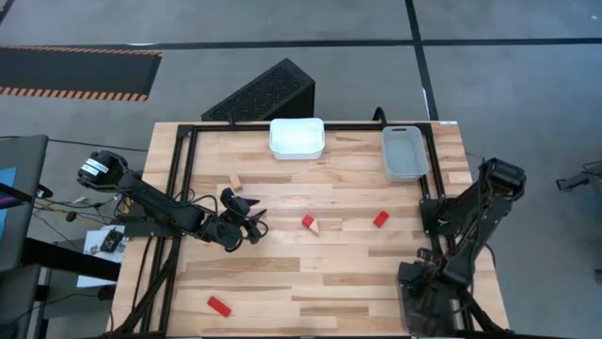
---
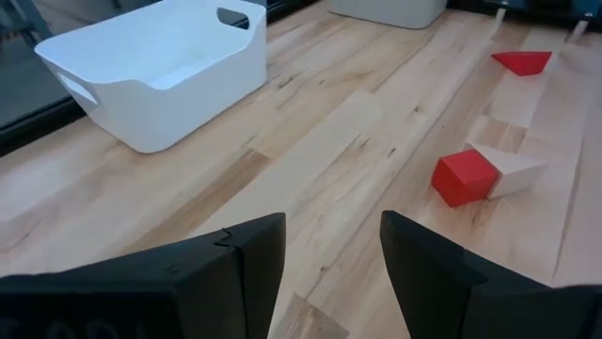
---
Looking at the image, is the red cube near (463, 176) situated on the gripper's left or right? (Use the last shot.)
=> right
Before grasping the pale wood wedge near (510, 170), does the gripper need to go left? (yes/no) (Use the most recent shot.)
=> no
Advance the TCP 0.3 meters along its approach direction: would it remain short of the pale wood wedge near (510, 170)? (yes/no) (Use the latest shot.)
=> no
